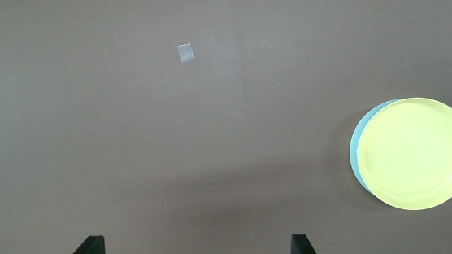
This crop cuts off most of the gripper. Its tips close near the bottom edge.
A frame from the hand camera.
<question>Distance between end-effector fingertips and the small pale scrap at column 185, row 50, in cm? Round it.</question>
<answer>43 cm</answer>
